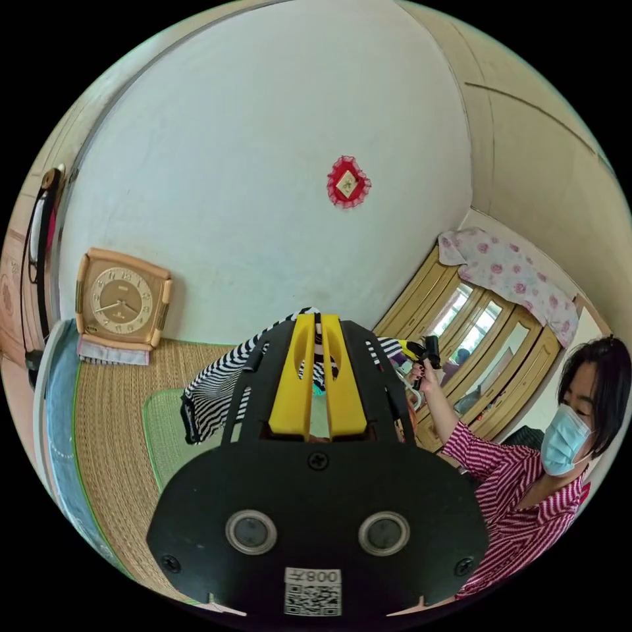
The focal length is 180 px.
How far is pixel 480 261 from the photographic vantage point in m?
1.702

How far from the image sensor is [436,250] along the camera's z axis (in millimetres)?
2114

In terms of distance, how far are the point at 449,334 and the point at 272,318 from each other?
2.037 meters

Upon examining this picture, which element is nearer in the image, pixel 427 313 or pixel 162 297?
pixel 162 297

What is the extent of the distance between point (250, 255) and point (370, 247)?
3.286ft

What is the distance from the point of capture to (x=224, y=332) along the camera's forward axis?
1.095 m

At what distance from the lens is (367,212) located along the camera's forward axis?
3.871 feet

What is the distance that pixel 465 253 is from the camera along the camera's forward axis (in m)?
1.838

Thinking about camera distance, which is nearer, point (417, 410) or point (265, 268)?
point (265, 268)

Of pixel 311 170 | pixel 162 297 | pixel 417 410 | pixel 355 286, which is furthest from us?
pixel 417 410

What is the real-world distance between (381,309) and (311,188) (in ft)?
6.057

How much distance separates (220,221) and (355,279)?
1195 mm

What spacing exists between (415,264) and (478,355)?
1399mm

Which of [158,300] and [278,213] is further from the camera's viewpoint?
[278,213]

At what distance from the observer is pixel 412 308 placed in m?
2.236

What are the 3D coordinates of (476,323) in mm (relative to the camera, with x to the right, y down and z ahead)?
(1907, 13, 1747)

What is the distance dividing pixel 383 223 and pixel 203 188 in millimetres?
1308

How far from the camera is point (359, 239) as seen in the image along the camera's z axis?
51.73 inches

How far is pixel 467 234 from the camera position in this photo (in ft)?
6.142

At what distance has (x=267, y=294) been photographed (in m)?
1.133

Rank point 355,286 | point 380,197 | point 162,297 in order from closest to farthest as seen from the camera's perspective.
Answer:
1. point 162,297
2. point 380,197
3. point 355,286

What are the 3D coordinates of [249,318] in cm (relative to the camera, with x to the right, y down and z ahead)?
(-45.5, -2.7, 115.6)

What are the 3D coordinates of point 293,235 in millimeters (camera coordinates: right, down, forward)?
(-143, -496, 981)
